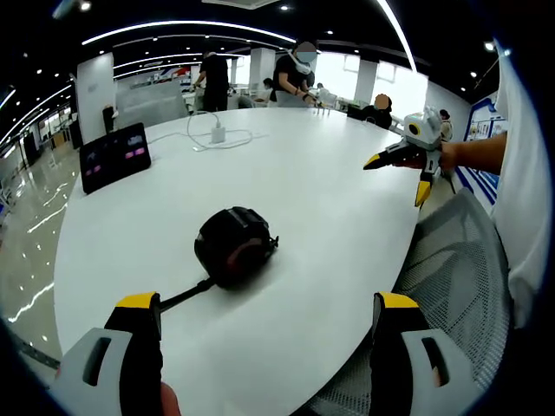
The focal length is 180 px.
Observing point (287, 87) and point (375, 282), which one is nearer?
point (375, 282)

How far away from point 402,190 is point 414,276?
12.69 inches

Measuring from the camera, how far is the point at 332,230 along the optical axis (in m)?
0.303

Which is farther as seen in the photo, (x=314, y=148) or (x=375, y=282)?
(x=314, y=148)

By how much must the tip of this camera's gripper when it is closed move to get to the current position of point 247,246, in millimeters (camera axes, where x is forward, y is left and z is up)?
(68, 29, 23)

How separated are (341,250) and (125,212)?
40.9 centimetres

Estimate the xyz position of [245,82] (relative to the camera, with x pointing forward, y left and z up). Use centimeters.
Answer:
(539.9, 97.4, 462.2)

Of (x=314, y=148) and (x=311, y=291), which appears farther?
(x=314, y=148)

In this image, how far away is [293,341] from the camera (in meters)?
0.164

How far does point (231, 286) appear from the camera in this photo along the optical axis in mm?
210

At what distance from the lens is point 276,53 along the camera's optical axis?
4.653 meters

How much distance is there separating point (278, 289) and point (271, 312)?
1.29 inches

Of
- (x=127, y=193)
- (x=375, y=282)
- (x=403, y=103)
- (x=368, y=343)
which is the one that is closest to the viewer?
(x=368, y=343)

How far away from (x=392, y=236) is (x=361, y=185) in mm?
179

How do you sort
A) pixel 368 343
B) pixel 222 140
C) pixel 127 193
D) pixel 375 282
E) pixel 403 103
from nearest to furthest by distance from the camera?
pixel 368 343
pixel 375 282
pixel 127 193
pixel 222 140
pixel 403 103

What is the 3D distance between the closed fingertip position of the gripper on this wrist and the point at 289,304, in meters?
0.100

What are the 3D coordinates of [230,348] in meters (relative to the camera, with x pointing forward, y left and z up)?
(0.151, 0.045, -0.146)

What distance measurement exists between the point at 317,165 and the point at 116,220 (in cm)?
51.8

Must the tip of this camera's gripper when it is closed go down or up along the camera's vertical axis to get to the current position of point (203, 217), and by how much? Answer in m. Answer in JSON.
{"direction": "up", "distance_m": 0.047}

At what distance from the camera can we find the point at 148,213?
290 millimetres

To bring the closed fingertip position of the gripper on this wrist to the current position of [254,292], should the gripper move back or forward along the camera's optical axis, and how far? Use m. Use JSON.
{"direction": "forward", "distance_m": 0.092}

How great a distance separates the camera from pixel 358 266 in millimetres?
248

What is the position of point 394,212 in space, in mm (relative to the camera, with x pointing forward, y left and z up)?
(363, -283, -4)

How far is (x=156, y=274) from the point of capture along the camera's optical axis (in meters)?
0.204

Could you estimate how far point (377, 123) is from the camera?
142.4 cm

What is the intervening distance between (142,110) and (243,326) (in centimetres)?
122.2

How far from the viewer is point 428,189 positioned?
0.795ft
